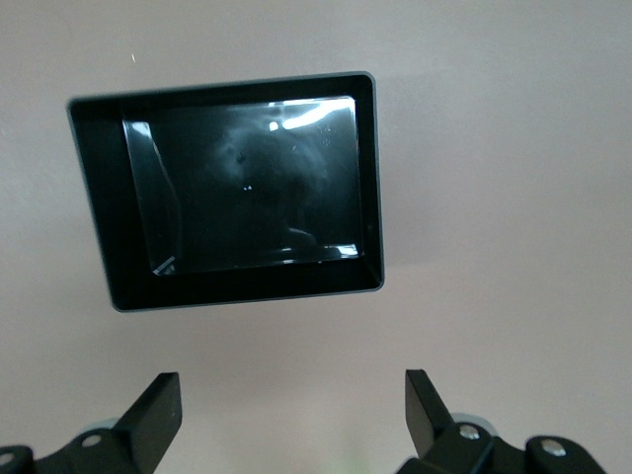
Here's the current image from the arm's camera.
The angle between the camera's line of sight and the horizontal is 76°.
